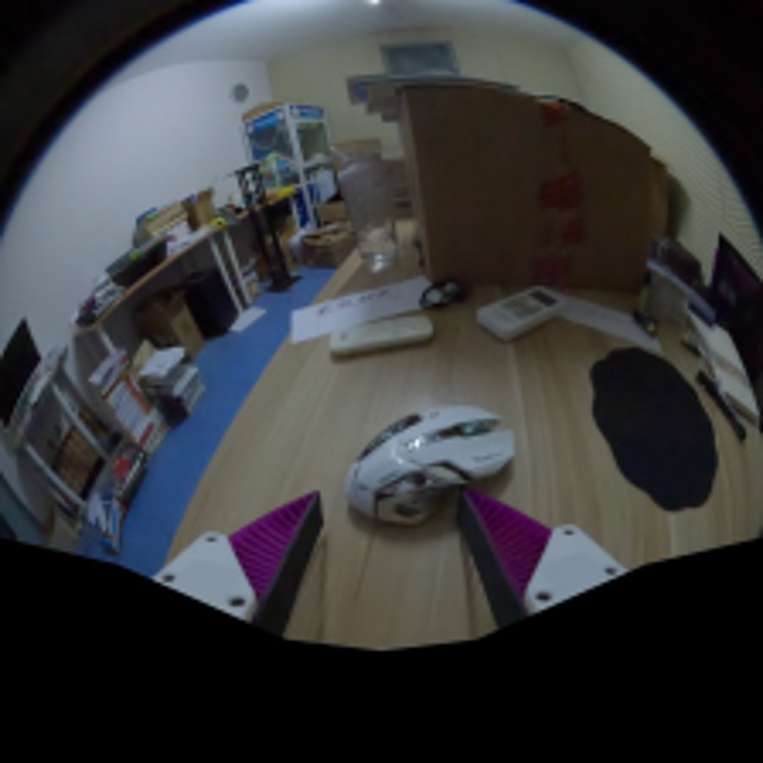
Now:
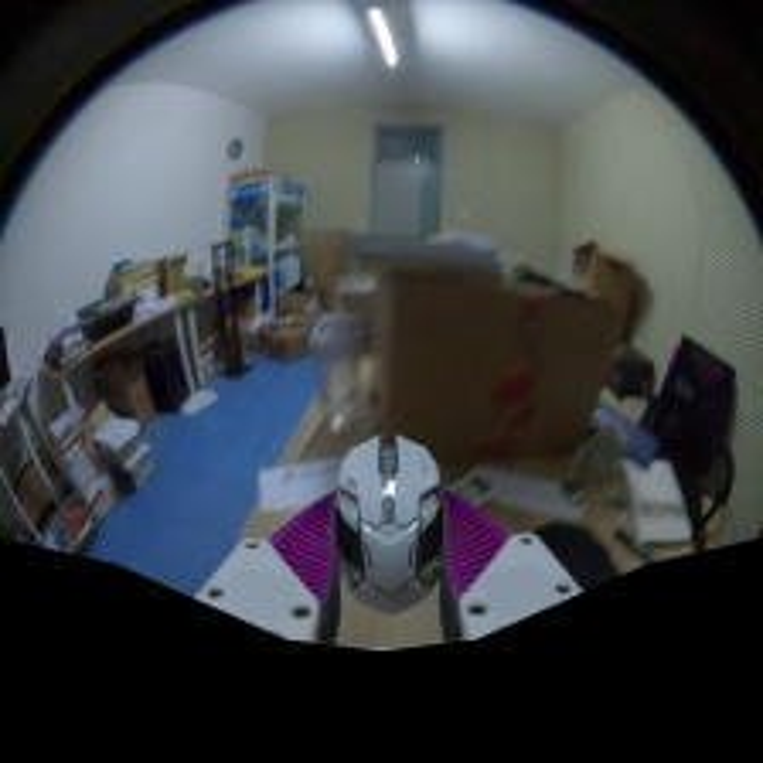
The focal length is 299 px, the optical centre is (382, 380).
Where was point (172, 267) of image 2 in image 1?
[199, 202]
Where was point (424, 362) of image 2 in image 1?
[455, 159]
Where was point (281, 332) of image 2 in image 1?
[323, 239]
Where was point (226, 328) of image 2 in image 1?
[267, 246]
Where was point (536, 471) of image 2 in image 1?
[602, 299]
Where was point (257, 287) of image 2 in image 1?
[292, 204]
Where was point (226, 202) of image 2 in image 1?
[243, 138]
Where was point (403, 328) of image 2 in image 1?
[425, 128]
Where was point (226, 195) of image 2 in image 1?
[241, 132]
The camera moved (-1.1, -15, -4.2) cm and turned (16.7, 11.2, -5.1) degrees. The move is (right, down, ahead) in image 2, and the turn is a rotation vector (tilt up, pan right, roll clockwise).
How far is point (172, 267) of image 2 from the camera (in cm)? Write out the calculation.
Same point in image 1: (199, 202)
Lens distortion: too large to triangulate
Estimated depth ≈ 179.4 cm
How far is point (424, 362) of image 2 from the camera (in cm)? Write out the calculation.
Same point in image 1: (455, 159)
Lens distortion: too large to triangulate
Estimated depth ≈ 41.3 cm
